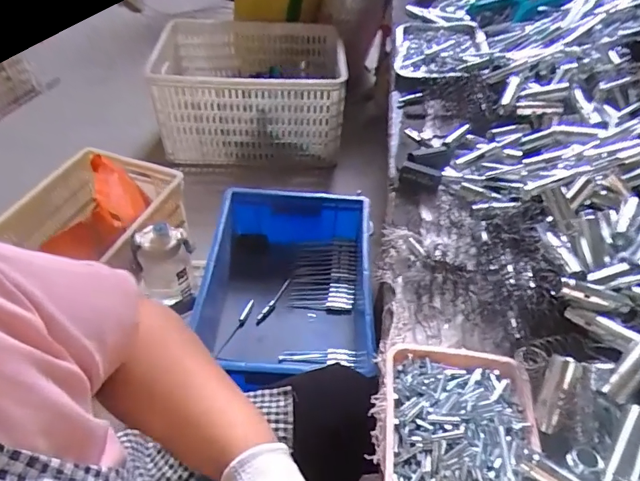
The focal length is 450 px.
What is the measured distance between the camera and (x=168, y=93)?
1.393m

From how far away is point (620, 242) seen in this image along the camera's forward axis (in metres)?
0.495

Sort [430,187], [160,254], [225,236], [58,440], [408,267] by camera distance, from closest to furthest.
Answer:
1. [58,440]
2. [408,267]
3. [430,187]
4. [160,254]
5. [225,236]

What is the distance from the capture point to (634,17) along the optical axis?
0.736 m

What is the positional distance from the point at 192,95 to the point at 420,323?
4.069 ft

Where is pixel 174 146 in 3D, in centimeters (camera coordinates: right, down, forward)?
(-50.8, -33.0, 157.8)

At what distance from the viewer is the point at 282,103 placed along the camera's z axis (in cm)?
143.6

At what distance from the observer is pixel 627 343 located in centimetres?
42.2

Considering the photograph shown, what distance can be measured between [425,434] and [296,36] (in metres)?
1.515

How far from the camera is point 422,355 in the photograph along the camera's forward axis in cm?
46.5

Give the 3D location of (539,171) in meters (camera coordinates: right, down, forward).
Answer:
(0.318, -0.100, 0.655)

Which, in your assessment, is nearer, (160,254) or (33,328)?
(33,328)

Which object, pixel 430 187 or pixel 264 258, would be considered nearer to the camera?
pixel 430 187

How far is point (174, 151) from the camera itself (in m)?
1.592

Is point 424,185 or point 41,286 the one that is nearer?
point 41,286

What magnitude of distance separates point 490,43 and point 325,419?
83.5 cm

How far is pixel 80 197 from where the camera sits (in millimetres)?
1140

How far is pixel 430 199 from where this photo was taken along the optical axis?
66.0 centimetres

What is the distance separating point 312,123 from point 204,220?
0.473 meters

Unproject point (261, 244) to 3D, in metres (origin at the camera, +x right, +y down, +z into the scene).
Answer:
(-0.127, 0.008, 0.983)

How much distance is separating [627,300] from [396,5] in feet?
3.226

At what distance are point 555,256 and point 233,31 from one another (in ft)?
4.745

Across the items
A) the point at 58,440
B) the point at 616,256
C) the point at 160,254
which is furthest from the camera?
the point at 160,254
